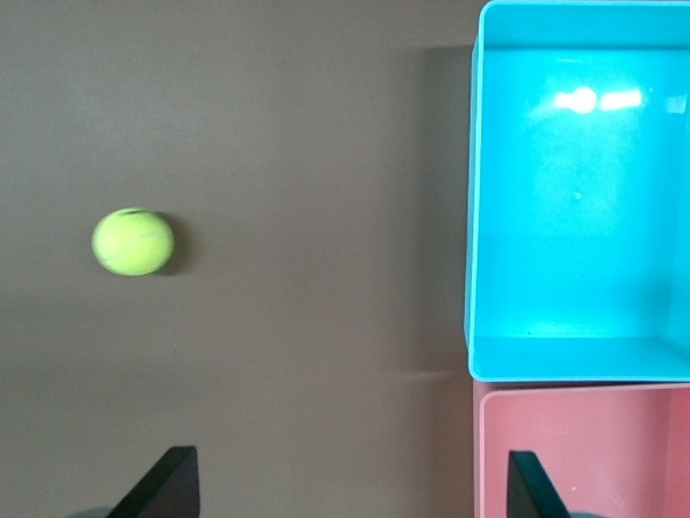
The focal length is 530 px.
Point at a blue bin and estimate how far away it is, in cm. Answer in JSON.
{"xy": [621, 111], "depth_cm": 52.9}
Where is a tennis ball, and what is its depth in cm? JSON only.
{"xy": [132, 240], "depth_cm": 50.6}
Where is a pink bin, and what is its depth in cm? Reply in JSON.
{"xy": [641, 455], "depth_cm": 59.1}
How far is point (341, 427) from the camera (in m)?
0.586
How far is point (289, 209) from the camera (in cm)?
54.5
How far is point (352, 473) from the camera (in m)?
0.595
